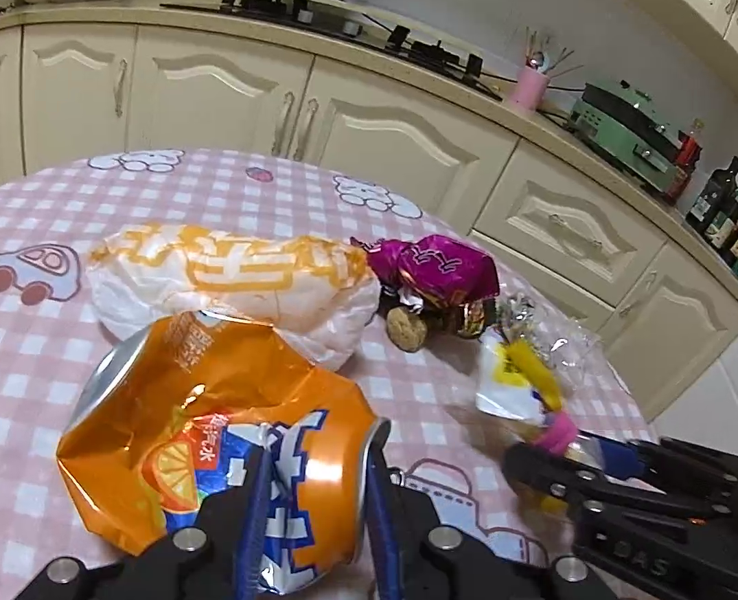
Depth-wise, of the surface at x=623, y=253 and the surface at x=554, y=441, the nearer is the surface at x=554, y=441.
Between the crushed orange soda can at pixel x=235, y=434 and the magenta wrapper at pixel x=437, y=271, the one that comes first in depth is the crushed orange soda can.
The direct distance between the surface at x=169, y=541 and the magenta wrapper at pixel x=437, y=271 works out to 0.177 metres.
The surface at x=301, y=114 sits 0.765 metres from the camera.
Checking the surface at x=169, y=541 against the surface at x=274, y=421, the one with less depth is the surface at x=169, y=541.
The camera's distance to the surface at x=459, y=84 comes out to 0.715 metres.
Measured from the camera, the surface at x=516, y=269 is 0.881 metres away.
